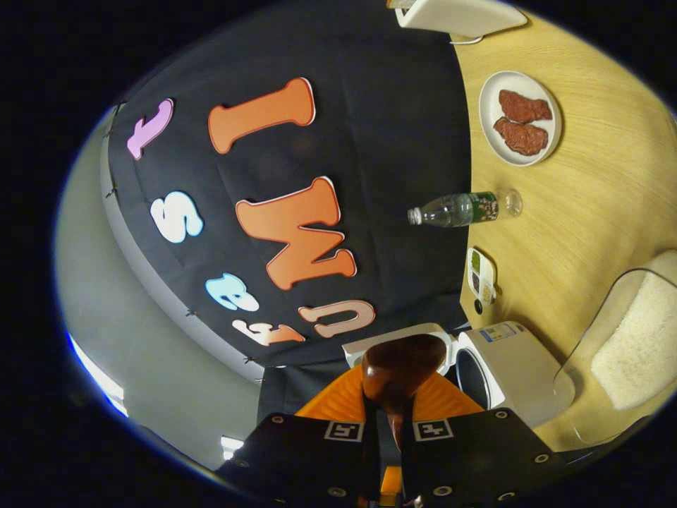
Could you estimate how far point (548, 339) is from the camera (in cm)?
25.3

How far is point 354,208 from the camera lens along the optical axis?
0.609 meters

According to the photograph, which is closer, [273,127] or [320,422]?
[320,422]

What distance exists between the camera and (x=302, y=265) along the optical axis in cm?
74.2

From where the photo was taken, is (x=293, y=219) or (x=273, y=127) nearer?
(x=273, y=127)

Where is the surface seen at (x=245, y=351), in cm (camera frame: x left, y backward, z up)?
(54.3, -105.9, -58.5)

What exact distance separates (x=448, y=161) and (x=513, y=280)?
0.379 metres

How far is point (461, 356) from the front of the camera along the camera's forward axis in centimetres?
39.4

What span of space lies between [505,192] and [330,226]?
46.8cm

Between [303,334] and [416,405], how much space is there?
0.960m

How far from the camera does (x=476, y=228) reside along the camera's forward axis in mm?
553

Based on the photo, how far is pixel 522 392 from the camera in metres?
0.176

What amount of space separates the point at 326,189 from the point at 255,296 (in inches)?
21.58

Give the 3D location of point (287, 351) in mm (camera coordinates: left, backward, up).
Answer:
(281, -1025, -545)

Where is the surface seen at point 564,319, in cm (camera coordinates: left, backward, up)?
(-36.0, -20.9, -12.6)

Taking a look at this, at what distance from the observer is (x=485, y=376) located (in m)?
0.250

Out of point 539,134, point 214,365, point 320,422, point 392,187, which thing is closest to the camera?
point 320,422

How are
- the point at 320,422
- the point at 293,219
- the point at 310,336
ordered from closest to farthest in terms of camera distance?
1. the point at 320,422
2. the point at 293,219
3. the point at 310,336

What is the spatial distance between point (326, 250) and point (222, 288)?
0.494 meters

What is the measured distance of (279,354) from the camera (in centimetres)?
104.6

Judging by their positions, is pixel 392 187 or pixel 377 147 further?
pixel 392 187

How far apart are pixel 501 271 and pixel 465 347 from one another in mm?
246

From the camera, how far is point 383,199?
1.918 ft
